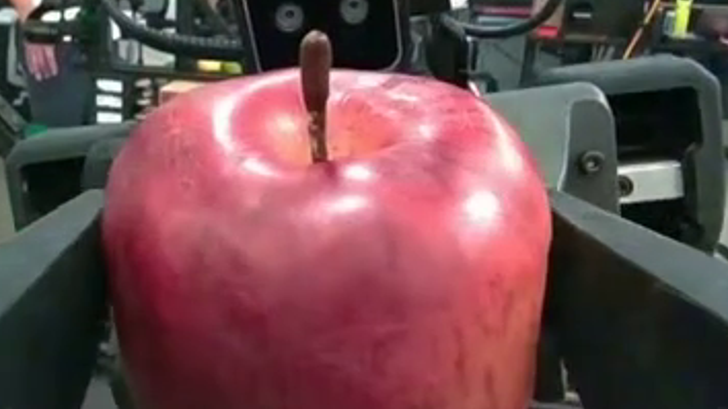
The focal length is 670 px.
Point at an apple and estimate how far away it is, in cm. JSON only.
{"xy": [325, 229], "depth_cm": 7.6}
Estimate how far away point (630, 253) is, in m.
0.08
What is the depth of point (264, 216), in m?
0.08
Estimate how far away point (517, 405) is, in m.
0.08
